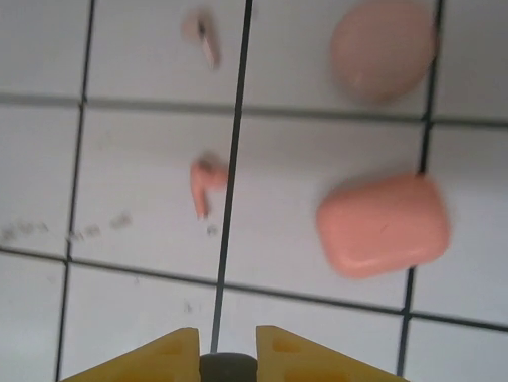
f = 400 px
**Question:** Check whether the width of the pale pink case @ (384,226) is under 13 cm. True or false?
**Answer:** True

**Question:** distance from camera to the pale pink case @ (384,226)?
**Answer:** 7.4 in

